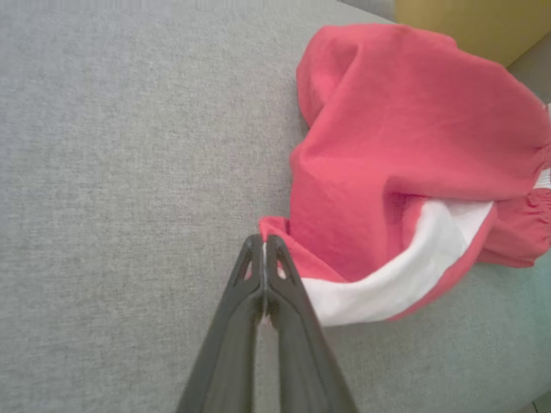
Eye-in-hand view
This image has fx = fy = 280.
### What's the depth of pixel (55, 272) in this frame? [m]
Roughly 0.11 m.

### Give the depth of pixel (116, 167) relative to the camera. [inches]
Estimated at 6 in.

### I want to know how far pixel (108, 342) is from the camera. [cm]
Around 11 cm.

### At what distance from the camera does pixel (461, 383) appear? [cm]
Depth: 18 cm.

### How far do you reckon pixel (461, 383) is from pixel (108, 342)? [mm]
I'd say 220 mm.

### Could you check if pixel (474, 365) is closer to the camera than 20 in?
yes

